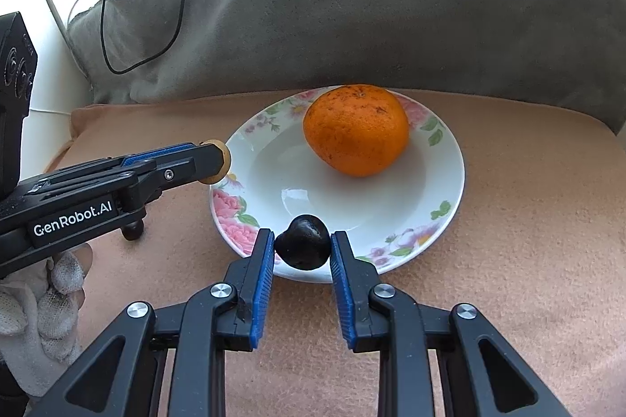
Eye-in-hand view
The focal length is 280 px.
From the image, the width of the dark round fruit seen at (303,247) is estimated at 2 centimetres.
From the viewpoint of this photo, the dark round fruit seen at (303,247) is 11 centimetres away.
